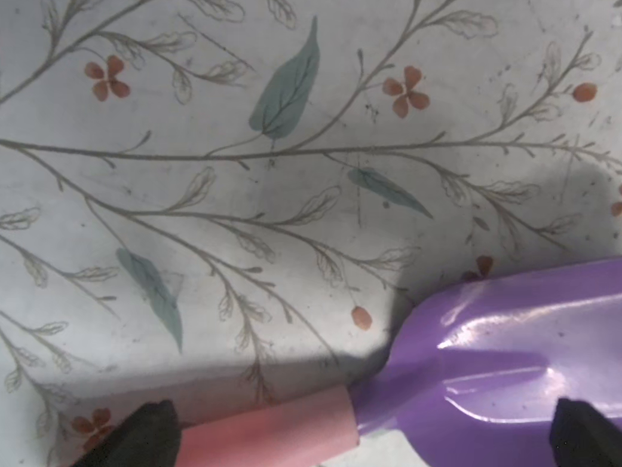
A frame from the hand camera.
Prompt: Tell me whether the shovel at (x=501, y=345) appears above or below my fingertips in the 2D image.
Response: Above.

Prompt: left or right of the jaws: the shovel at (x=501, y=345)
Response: Right.

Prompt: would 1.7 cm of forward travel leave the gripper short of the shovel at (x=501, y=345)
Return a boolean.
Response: True

